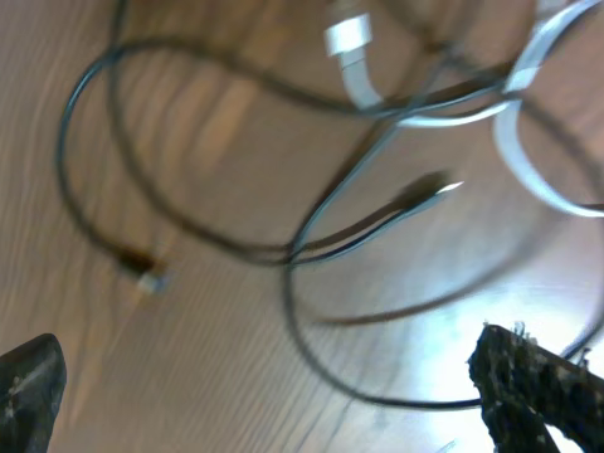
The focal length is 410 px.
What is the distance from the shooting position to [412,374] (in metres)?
0.260

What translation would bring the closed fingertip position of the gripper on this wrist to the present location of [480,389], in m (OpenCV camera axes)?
(0.051, 0.003, 0.005)

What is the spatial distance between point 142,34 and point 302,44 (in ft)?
0.318

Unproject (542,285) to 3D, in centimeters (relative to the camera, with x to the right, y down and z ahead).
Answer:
(13.3, 3.3, 24.1)

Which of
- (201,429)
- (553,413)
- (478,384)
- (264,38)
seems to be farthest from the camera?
(201,429)

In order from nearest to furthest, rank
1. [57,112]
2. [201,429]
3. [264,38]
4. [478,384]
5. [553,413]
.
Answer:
[553,413] → [478,384] → [264,38] → [57,112] → [201,429]

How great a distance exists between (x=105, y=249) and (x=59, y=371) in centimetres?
19.5

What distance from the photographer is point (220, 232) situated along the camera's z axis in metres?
0.255

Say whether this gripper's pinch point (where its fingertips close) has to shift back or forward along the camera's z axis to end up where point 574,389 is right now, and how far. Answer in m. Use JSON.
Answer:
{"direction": "back", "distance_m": 0.023}

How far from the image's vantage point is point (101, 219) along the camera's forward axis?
0.263 metres

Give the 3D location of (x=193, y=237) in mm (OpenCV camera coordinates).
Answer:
(-71, 7, 258)

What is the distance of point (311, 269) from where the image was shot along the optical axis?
0.832 feet

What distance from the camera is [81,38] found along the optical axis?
0.239 m

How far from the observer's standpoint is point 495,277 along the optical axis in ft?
0.796

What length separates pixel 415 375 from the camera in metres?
0.260

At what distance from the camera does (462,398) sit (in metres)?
0.260

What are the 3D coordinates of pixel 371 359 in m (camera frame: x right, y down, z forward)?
(0.043, 0.083, 0.261)

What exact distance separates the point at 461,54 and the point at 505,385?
18.4cm

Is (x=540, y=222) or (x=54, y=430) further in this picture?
(x=54, y=430)

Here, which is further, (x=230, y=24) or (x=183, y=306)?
(x=183, y=306)

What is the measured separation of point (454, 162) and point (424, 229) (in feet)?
0.131

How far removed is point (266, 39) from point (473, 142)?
12.7cm

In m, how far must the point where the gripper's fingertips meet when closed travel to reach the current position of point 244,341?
0.182

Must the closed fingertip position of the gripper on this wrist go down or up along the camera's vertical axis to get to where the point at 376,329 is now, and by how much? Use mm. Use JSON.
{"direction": "down", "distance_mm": 29}

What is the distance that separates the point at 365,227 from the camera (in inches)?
9.63

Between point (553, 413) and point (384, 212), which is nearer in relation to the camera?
point (553, 413)

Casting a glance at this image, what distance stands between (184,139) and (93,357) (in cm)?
17.7
